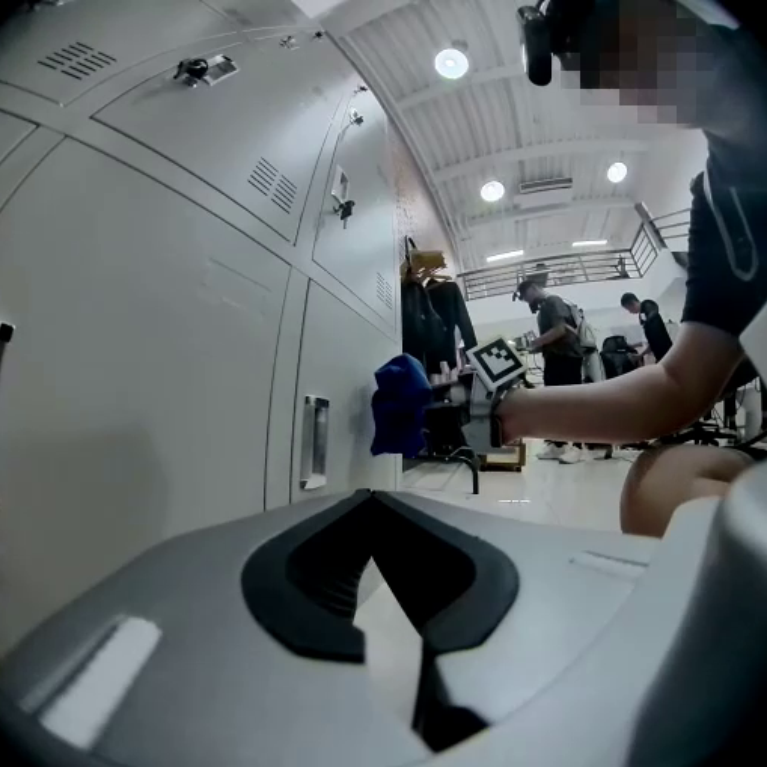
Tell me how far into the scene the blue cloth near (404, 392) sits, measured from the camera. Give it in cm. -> 31
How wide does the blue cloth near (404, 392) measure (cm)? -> 7
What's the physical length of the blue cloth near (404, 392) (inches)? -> 6
